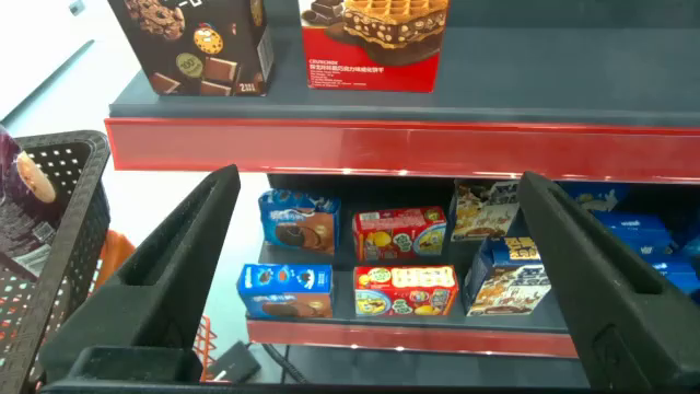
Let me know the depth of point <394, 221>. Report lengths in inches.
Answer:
23.8
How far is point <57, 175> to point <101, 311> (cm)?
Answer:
36.0
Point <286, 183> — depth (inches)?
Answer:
25.6
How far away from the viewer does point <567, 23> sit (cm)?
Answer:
36.0
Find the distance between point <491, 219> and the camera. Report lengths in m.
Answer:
0.632
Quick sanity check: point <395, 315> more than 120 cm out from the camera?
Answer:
No.
